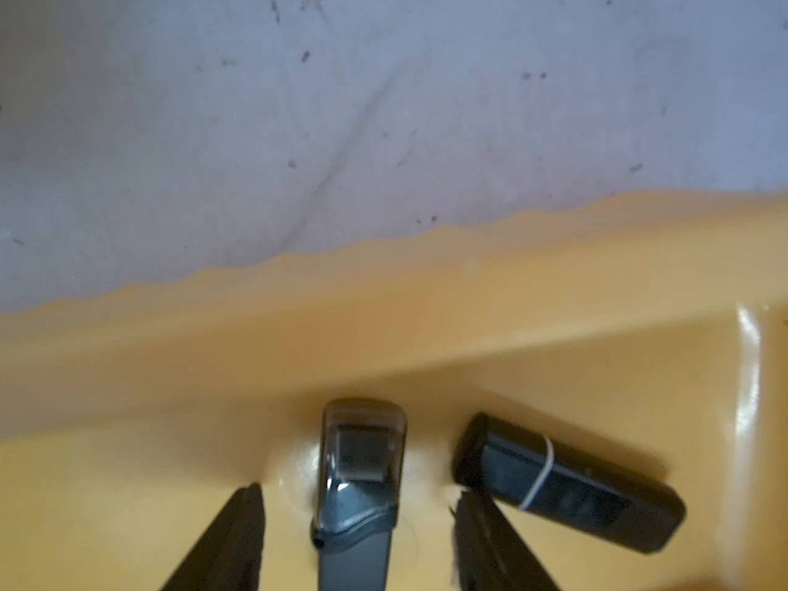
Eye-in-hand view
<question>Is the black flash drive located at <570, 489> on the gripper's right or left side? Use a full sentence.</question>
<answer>The lateral correction needed for the black flash drive located at <570, 489> is to the right.</answer>
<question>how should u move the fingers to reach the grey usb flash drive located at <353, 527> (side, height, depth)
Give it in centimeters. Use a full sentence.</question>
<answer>I can touch the grey usb flash drive located at <353, 527> with my fingertips by moving 0.3 centimeters to the left, 0.5 centimeters down and 0.0 centimeters forward.</answer>
